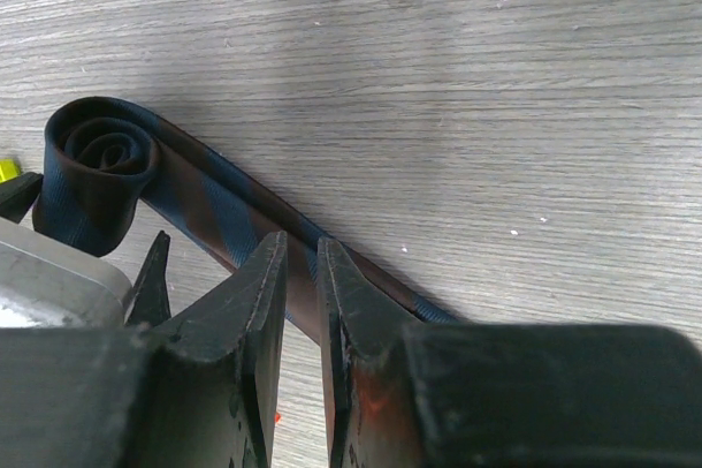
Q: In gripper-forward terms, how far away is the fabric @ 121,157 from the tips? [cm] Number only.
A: 8
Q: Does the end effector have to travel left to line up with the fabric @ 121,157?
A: yes
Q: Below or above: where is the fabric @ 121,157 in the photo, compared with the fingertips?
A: above
